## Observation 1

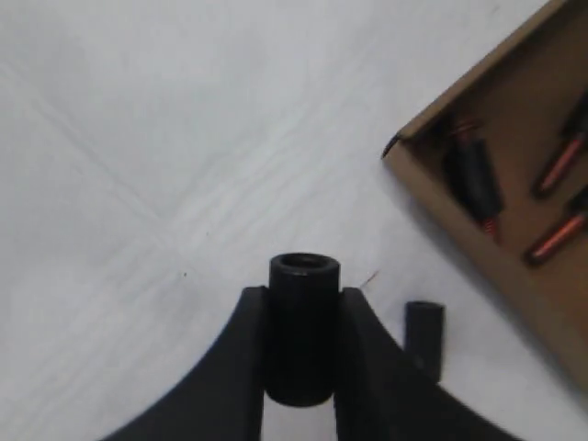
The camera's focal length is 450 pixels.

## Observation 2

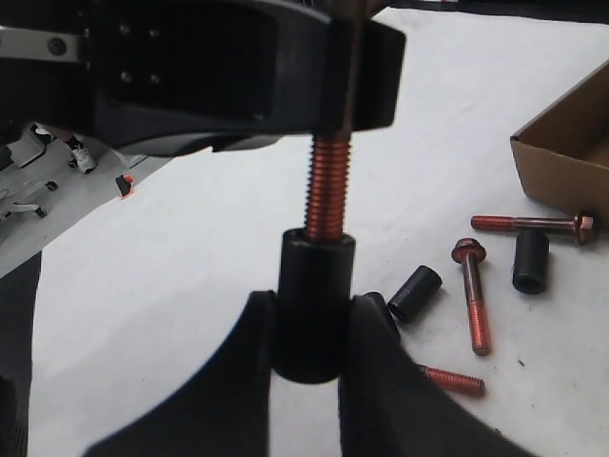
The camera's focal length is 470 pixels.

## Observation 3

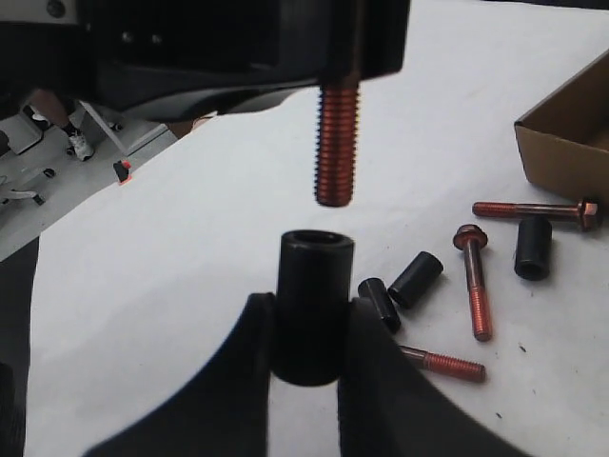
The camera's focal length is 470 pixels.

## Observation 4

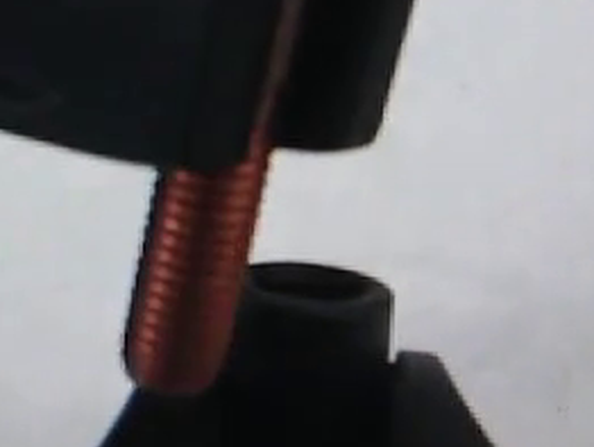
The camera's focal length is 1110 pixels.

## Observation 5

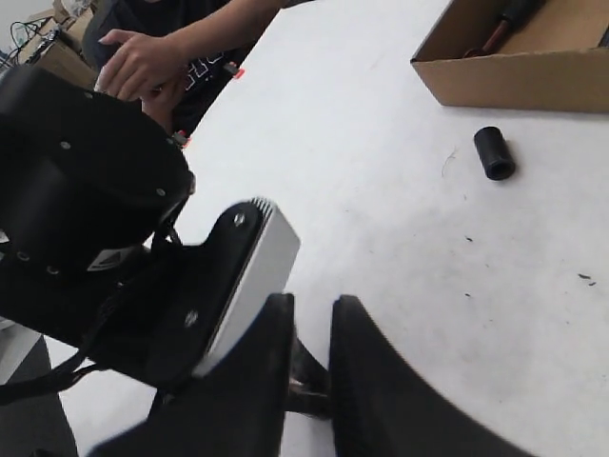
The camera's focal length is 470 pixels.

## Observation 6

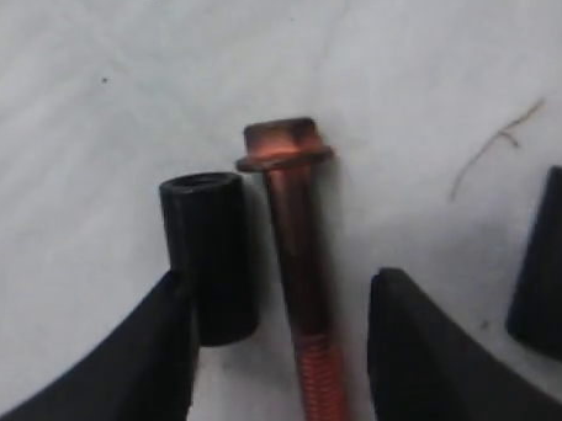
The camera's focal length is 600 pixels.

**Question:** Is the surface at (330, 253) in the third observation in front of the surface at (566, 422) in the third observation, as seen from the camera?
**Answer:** yep

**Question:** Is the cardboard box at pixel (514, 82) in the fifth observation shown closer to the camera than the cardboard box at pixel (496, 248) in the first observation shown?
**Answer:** nope

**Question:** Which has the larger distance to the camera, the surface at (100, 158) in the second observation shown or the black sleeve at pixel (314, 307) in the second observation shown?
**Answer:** the surface at (100, 158) in the second observation shown

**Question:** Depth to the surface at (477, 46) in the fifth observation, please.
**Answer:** 0.383 meters

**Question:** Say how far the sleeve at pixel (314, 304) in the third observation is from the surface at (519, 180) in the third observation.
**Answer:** 0.265 meters

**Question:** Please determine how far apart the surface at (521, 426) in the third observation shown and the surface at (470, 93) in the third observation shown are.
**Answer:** 0.298 meters

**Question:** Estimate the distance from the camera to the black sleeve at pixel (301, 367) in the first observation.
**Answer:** 0.106 meters

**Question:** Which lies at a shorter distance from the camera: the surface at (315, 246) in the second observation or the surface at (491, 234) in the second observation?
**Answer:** the surface at (315, 246) in the second observation

